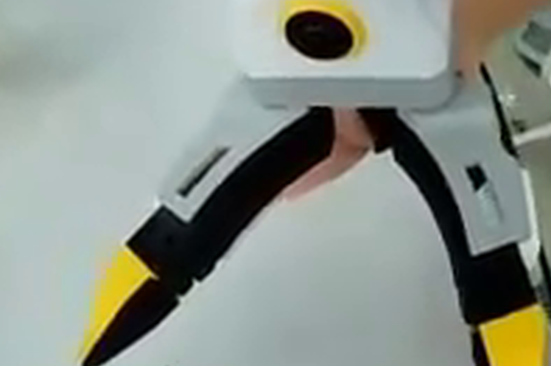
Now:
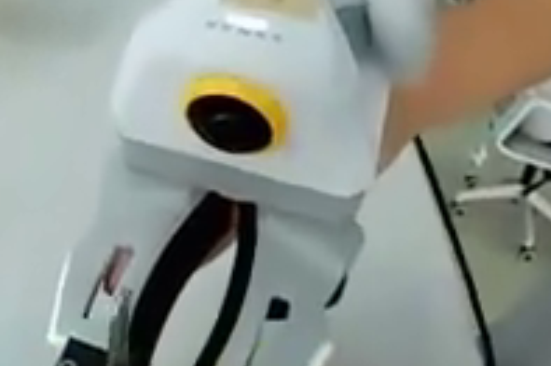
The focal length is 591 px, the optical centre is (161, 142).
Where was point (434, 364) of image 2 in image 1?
hidden
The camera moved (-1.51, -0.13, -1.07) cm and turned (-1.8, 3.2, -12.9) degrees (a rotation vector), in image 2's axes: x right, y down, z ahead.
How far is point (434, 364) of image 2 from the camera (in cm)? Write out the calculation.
Match in image 1: hidden, so can't triangulate
Depth by eye ~ 27.7 cm
